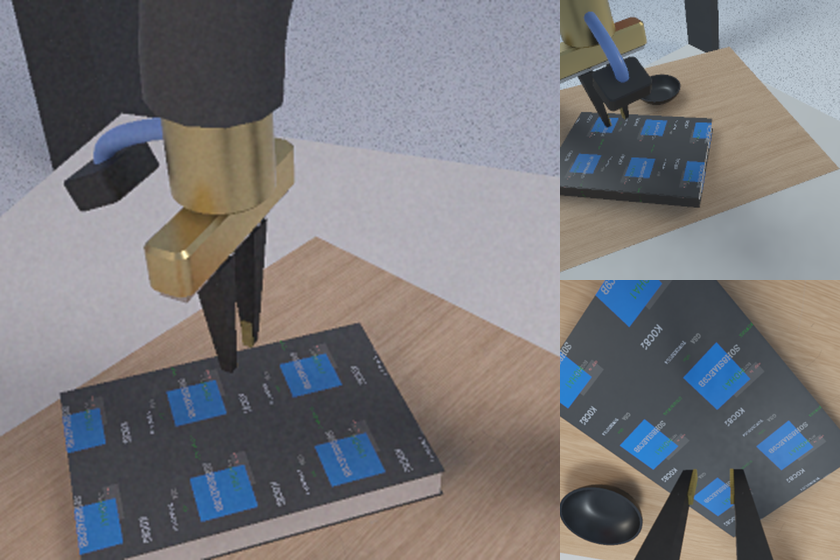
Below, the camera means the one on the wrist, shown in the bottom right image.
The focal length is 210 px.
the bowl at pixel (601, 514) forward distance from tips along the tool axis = 8.1 centimeters
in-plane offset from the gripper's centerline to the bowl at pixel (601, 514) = 14.9 centimeters to the left and 13.0 centimeters down
